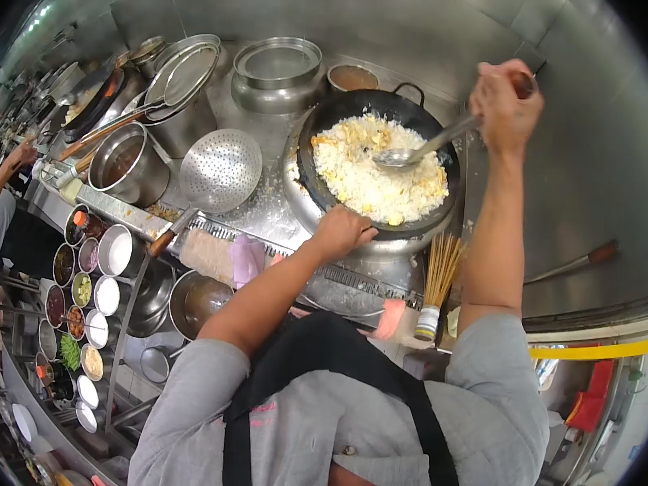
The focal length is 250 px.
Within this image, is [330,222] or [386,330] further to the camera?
[386,330]

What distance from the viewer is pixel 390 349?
4.190 ft

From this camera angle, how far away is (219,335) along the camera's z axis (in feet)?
1.046

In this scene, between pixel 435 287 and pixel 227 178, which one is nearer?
pixel 435 287

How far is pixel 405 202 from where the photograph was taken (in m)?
0.613

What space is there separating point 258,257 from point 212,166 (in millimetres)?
343

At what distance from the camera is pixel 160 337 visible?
100.6 centimetres

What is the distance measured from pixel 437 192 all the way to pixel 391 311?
0.330 meters

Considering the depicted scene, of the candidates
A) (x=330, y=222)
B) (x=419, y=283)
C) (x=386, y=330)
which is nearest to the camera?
(x=330, y=222)

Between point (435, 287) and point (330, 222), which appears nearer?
point (330, 222)

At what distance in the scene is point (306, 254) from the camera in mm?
445

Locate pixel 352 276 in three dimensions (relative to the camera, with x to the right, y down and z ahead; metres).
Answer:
(0.079, 0.090, 0.674)

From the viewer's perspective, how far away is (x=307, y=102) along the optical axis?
31.87 inches

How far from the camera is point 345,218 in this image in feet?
1.539

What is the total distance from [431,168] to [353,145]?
226mm

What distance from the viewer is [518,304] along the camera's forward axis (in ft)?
0.871

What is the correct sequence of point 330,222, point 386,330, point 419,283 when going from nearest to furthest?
1. point 330,222
2. point 386,330
3. point 419,283

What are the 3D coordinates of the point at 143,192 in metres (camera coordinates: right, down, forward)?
(-0.558, -0.163, 0.613)

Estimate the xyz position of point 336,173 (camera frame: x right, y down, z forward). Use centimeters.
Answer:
(3.3, -17.5, 61.6)

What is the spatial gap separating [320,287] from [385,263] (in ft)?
0.700

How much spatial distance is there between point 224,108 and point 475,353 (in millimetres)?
1013

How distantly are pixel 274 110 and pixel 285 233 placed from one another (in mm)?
469

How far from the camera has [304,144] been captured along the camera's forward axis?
1.951 feet
